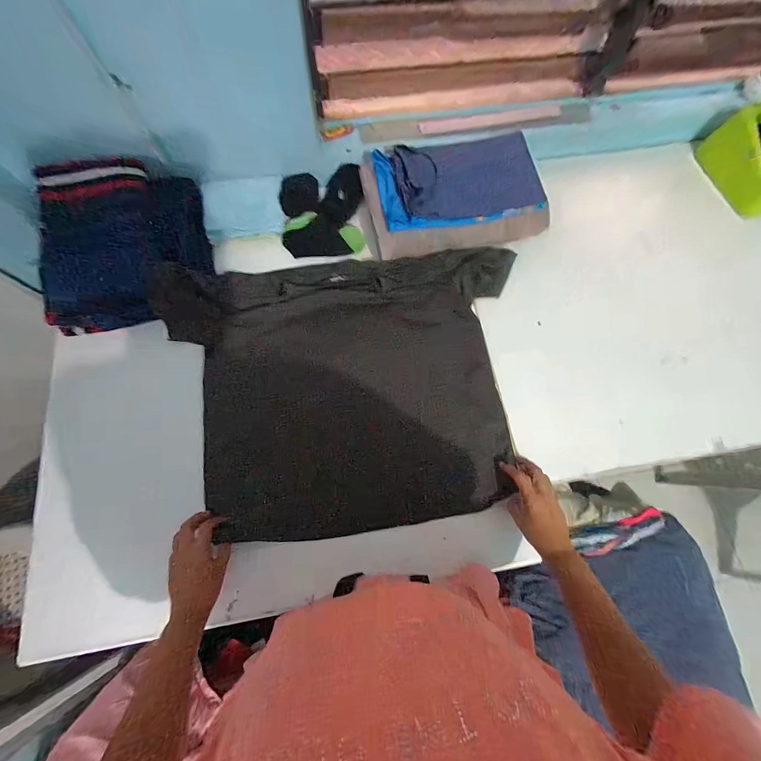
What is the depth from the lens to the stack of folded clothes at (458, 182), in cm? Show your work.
Edges: (377, 192), (538, 173)
Actual size across the line of sight: about 30.6 cm
Size in pixels = sqrt((538 - 377)^2 + (192 - 173)^2) = 162 px
Focal length: about 330 px
Distance from the camera = focal length * actual size / size in pixels = 330 * 30.6 / 162 = 62.3 cm
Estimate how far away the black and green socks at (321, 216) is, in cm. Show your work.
Edges: (343, 164), (343, 256)
Actual size across the line of sight: about 19.4 cm
Size in pixels = 256 - 164 = 92 px
Distance from the camera = focal length * actual size / size in pixels = 330 * 19.4 / 92 = 69.6 cm
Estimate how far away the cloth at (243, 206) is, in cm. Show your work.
Edges: (204, 221), (283, 214)
Actual size across the line of sight: about 16.2 cm
Size in pixels = sqrt((283 - 204)^2 + (221 - 214)^2) = 79 px
Distance from the camera = focal length * actual size / size in pixels = 330 * 16.2 / 79 = 67.7 cm
